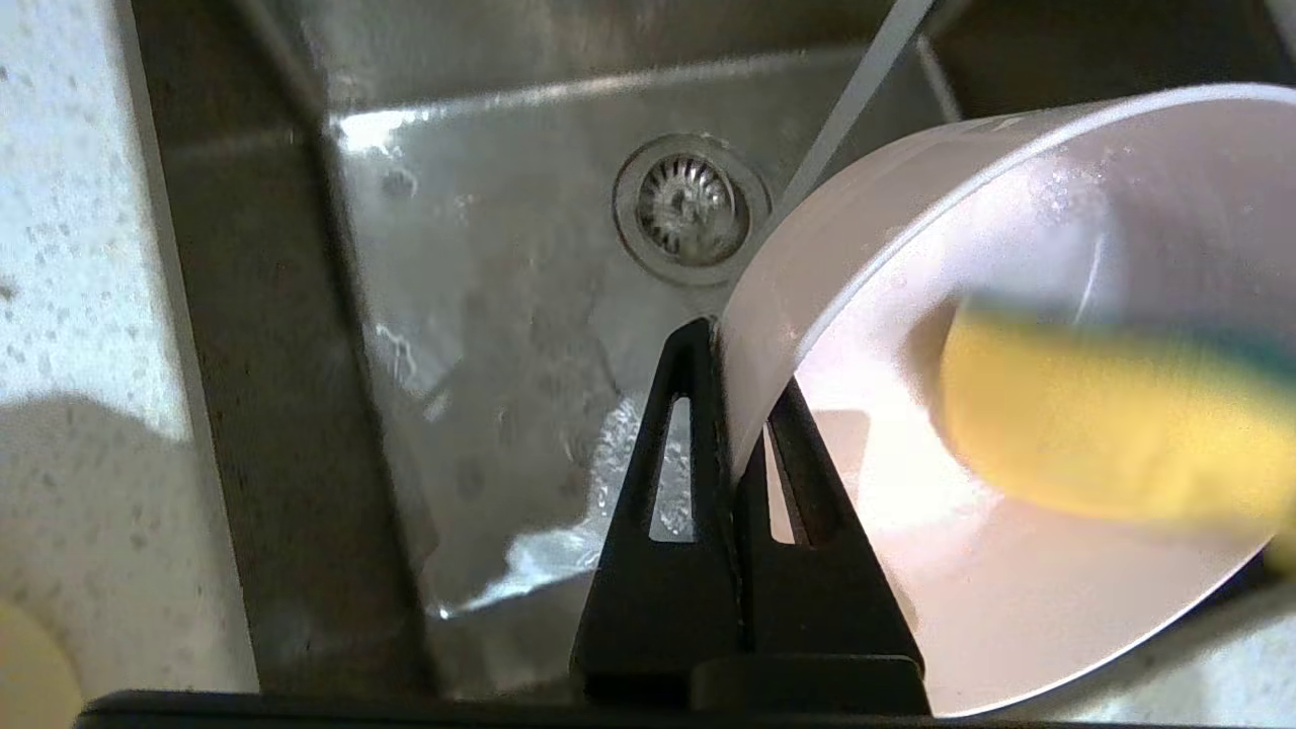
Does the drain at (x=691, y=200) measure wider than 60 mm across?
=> Yes
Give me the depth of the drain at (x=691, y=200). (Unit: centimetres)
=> 46 cm
